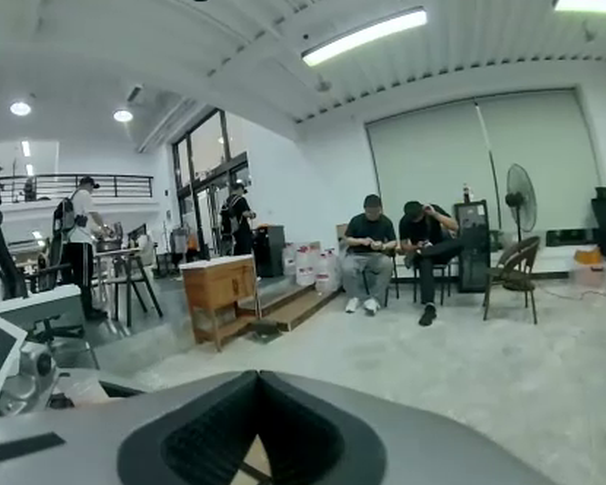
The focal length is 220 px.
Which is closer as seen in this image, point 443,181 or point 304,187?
point 443,181

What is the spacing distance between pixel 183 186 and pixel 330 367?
651.5 centimetres

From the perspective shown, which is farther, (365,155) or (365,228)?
(365,155)

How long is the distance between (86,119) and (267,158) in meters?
5.56

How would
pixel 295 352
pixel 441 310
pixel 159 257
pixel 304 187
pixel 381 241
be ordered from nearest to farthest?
pixel 295 352 < pixel 441 310 < pixel 381 241 < pixel 304 187 < pixel 159 257

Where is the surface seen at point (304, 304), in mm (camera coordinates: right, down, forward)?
(27, 698, 2441)

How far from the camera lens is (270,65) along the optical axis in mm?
2204

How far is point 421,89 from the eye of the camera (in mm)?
2840

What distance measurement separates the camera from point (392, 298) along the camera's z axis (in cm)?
260.8

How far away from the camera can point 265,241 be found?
3.51 meters

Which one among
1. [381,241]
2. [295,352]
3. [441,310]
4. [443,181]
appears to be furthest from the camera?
[443,181]

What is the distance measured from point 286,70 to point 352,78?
0.93 meters

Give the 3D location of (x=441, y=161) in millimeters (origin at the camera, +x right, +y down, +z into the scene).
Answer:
(2053, -1200, 3026)

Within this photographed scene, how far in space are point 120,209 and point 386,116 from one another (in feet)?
24.45

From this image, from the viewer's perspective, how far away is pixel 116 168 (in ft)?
17.85

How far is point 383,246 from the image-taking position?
230.9cm

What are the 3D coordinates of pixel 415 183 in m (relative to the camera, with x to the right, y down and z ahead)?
(1.712, -0.904, 3.254)

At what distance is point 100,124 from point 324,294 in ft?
25.44

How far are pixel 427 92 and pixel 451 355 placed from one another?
3.39 meters

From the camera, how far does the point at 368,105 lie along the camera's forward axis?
10.672ft

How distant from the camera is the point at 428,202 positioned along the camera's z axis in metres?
3.19

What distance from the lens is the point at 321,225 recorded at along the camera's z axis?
388.9 centimetres
